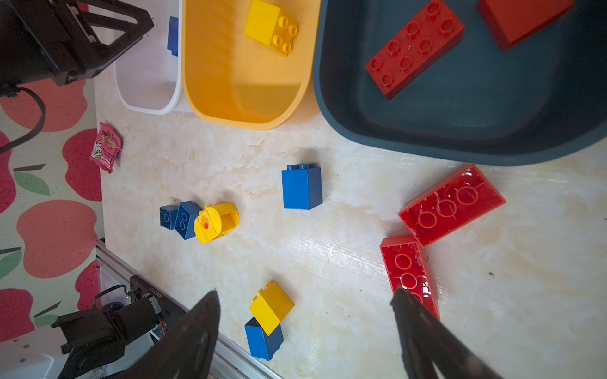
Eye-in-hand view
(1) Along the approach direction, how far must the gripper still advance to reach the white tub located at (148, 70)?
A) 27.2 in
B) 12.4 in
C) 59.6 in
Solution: B)
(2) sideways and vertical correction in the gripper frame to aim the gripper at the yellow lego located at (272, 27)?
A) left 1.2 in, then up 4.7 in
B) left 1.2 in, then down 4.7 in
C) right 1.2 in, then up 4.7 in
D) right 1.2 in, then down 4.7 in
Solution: A)
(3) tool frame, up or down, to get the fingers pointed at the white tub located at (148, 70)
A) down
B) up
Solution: B)
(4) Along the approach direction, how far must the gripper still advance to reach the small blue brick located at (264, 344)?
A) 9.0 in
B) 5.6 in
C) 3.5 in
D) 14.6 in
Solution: C)
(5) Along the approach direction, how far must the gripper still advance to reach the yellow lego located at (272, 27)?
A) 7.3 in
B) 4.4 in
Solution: A)
